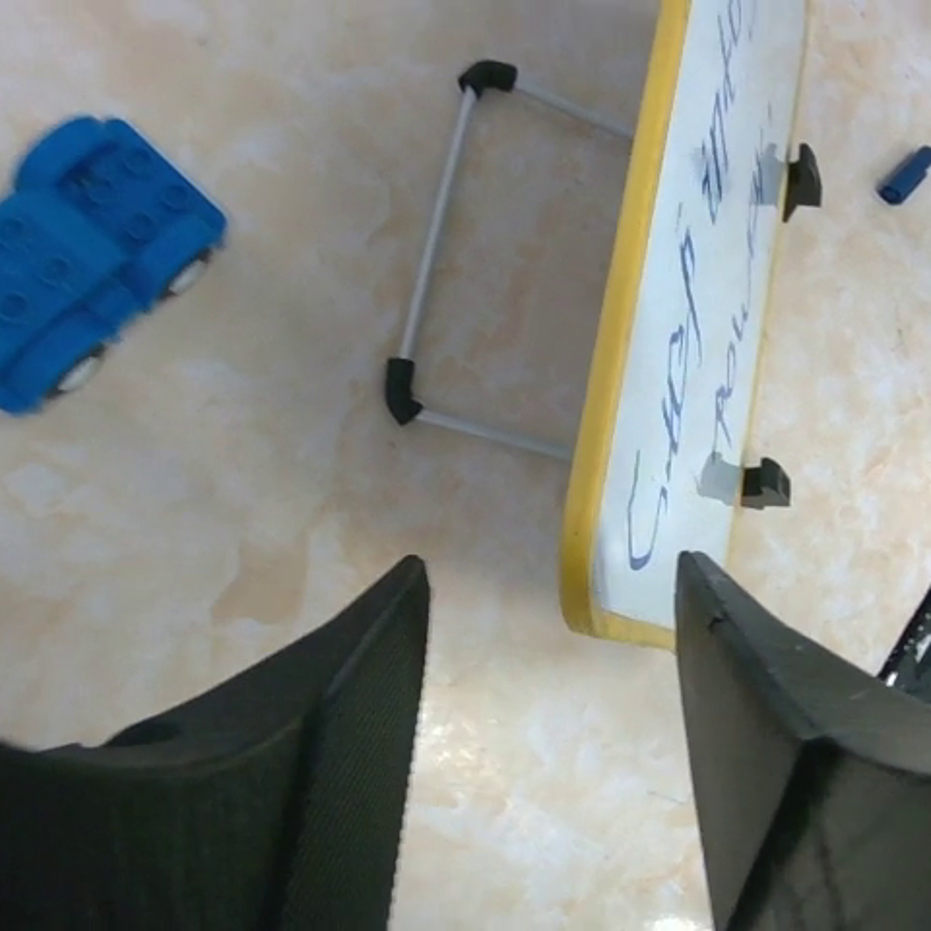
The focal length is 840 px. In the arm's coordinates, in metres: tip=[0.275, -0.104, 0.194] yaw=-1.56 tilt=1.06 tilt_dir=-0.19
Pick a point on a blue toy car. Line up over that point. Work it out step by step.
Blue toy car: pixel (22, 280)
Going straight down, the gripper lands at: (545, 575)
Gap right in the picture ≈ -0.119 m
Gap up in the picture ≈ 0.087 m
Picture right, in the arm's axes = (cos(yaw), sin(yaw)) = (cos(-1.56), sin(-1.56)) = (0.011, -1.000)
Picture up, in the arm's axes = (-sin(yaw), cos(yaw)) = (1.000, 0.011)
Move = gap right × picture right + gap up × picture up = -0.119 × (0.011, -1.000) + 0.087 × (1.000, 0.011) = (0.086, 0.120) m
Goal = tip + move = (0.275, -0.104) + (0.086, 0.120) = (0.361, 0.016) m
Distance to move = √(0.086² + 0.120²) = 0.148 m
Lined up to begin with (within 0.02 m)? 0.148 ≥ 0.02, so no
